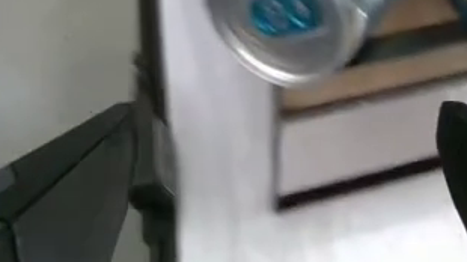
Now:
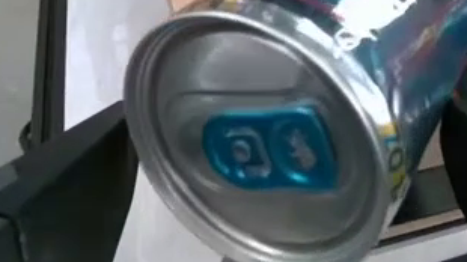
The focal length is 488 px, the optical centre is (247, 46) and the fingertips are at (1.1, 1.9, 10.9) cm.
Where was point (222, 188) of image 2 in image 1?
[262, 41]
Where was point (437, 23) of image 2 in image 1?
out of view
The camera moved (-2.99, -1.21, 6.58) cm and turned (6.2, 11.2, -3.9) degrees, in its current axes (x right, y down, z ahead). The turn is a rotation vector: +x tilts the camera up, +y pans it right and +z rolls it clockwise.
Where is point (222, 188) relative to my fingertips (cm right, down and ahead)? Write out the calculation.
Same point in image 1: (262, 41)
Lens distortion: small
Corrected for the turn = (262, 41) rotated by (-6.2, -11.2, 3.9) degrees = (164, 92)
Shift in y = 92 - 188 = -96 px
Pixels from centre = 92 - 46 = 46 px
Depth = (focal length · move down - pixels from centre · move ahead) / shift = (488 · (-1.21) - 46 · 6.58) / (-96) = (-590.48 - 302.68) / (-96) = -893.16 / (-96) = 9.3 cm
Right of the camera = (x - centre x) · depth / focal length = (222 - 247) · 9.3 / 488 = -0.5 cm
Down from the camera = (y - centre y) · depth / focal length = (188 - 46) · 9.3 / 488 = 2.7 cm
From the fingertips = (right, down, depth) - fingertips = (-0.5, 2.7, 9.3) - (1.1, 1.9, 10.9) = (-1.6, 0.8, -1.6) cm
Between the fingers? yes
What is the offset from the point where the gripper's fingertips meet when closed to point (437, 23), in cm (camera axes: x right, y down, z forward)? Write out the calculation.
Same point in image 1: out of view, so can't triangulate
Depth by eye ≈ 9.8 cm
Right of the camera = (x - centre x) · depth / focal length = (437 - 247) · 9.8 / 488 = 3.8 cm
Down from the camera = (y - centre y) · depth / focal length = (23 - 46) · 9.8 / 488 = -0.5 cm
From the fingertips = (right, down, depth) - fingertips = (3.8, -0.5, 9.8) - (1.1, 1.9, 10.9) = (2.7, -2.4, -1.1) cm
Between the fingers? no
